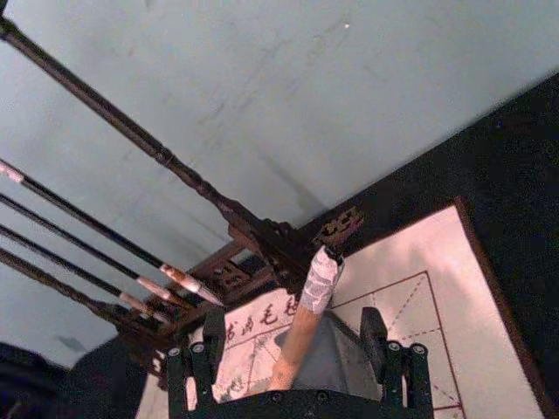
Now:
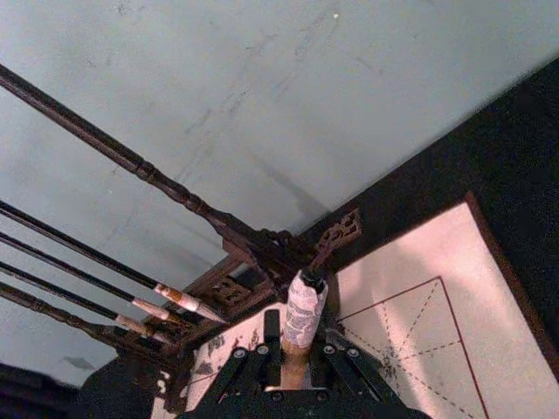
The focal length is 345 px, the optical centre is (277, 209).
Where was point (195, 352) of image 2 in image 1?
[189, 335]
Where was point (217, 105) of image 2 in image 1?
[229, 100]
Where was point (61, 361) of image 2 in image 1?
[54, 341]
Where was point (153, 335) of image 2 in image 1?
[153, 314]
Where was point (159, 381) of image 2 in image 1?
[154, 360]
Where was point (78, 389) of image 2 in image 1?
[68, 370]
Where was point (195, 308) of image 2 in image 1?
[196, 289]
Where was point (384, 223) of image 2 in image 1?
[379, 222]
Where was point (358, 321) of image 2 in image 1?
[347, 310]
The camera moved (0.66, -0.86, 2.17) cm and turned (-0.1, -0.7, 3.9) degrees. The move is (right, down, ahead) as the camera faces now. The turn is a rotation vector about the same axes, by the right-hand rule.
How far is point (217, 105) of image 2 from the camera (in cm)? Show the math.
Match in image 1: (229, 100)
Lens distortion: small
Without the rotation = (229, 100) rotated by (0.1, 0.7, -3.9) degrees = (226, 103)
Shift in x = 226 - 217 = 9 px, too small to triangulate
Estimated depth ~ 33.2 cm
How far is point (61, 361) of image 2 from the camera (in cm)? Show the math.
Match in image 1: (54, 341)
Lens distortion: small
Without the rotation = (54, 341) rotated by (0.1, 0.7, -3.9) degrees = (69, 354)
Shift in x = 69 - 61 = 8 px, too small to triangulate
Estimated depth ~ 79.1 cm
